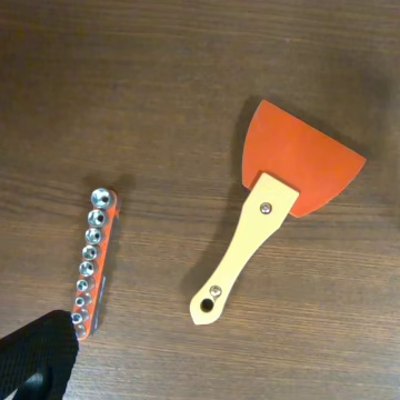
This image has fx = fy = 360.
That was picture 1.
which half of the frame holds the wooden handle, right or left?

Right

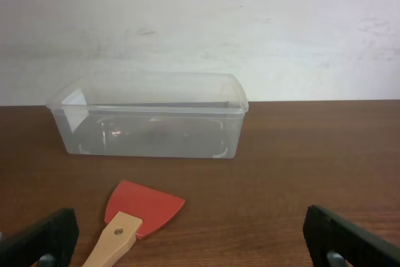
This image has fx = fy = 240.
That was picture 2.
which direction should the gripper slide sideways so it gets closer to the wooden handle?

Left

